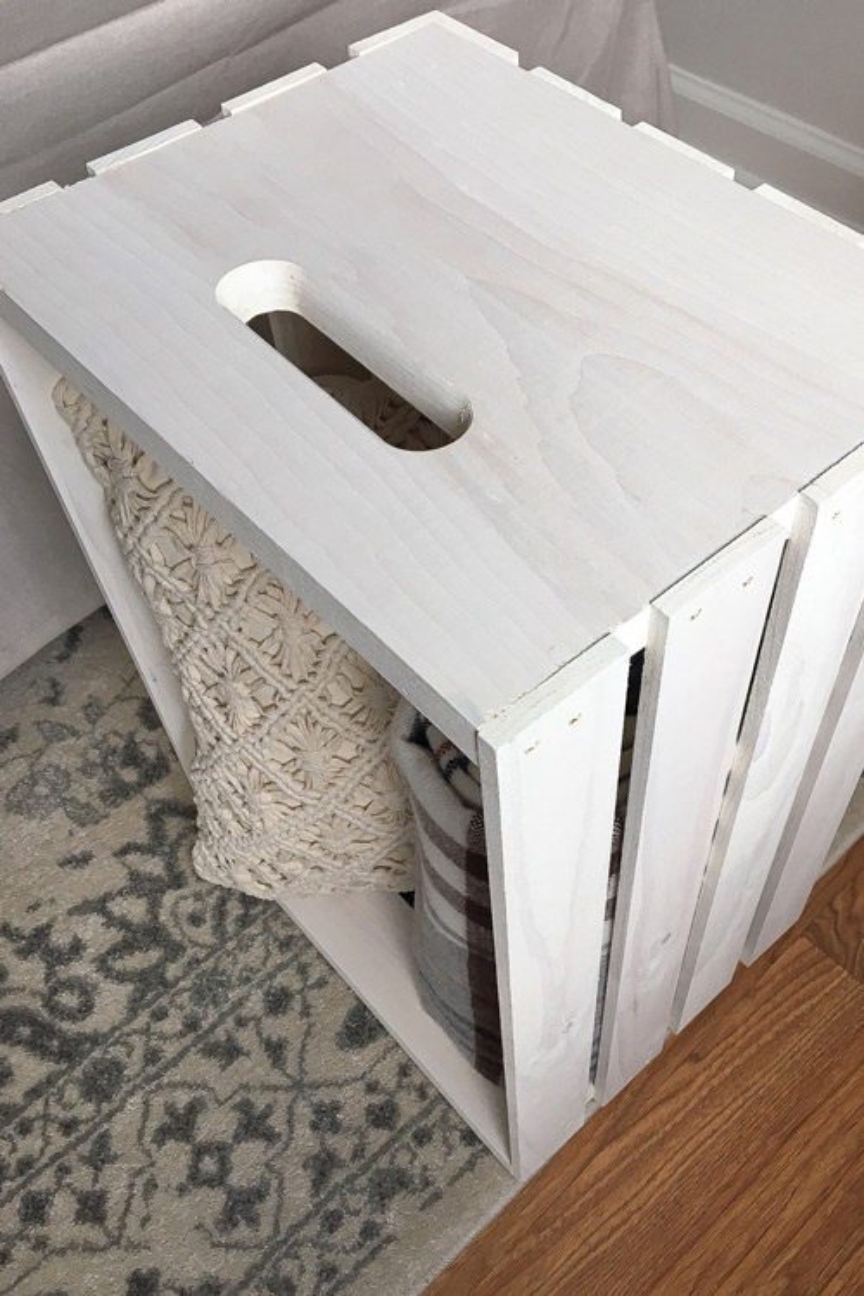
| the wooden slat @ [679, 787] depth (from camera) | 106cm. |
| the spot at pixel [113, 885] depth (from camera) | 151cm. |
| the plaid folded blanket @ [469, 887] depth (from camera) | 118cm. |
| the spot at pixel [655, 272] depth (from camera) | 107cm. |
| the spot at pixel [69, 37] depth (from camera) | 124cm. |
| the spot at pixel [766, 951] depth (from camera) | 144cm. |
